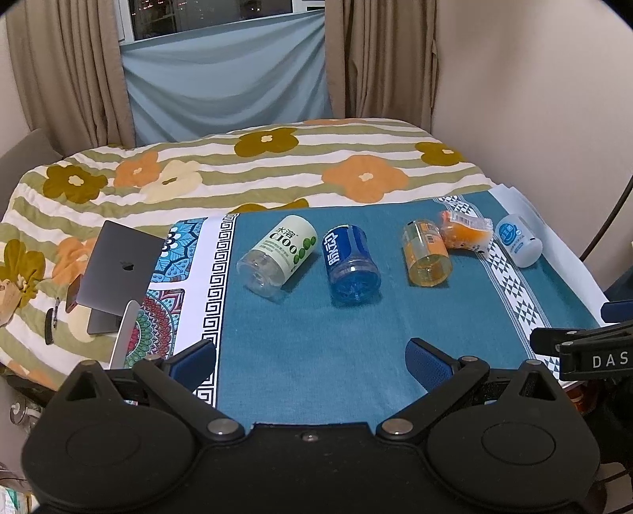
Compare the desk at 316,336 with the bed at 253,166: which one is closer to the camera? Of the desk at 316,336 and the bed at 253,166, the shallower in depth is the desk.
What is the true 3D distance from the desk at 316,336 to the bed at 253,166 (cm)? The distance of the desk at 316,336 from the bed at 253,166 is about 82.7 cm.
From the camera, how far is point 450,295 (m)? The distance from the camera to point 450,295 is 0.378 m.
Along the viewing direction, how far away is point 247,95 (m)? From the lens, point 247,95 is about 1.364 m away.
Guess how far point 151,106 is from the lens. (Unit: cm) Along the camera's viewing axis, point 151,106 is 126.8 cm out.
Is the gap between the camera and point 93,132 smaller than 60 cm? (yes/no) No.
